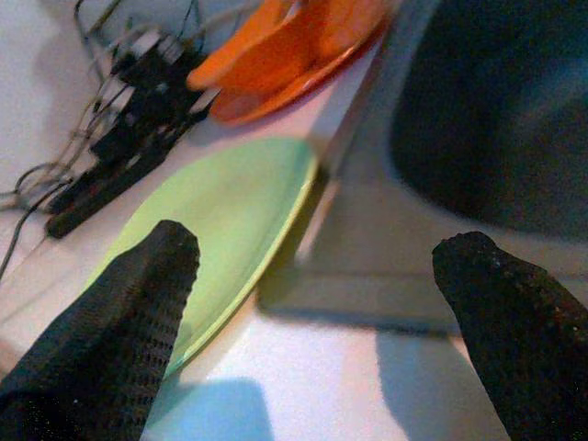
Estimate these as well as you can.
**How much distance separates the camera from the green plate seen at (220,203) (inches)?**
~11.0 in

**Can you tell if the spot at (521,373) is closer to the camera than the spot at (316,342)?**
Yes

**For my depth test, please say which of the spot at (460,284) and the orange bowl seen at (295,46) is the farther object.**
The orange bowl seen at (295,46)

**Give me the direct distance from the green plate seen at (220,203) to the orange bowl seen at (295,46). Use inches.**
~6.7 in

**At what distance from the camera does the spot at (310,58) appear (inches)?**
~14.4 in

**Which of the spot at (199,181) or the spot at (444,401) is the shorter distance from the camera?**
The spot at (444,401)

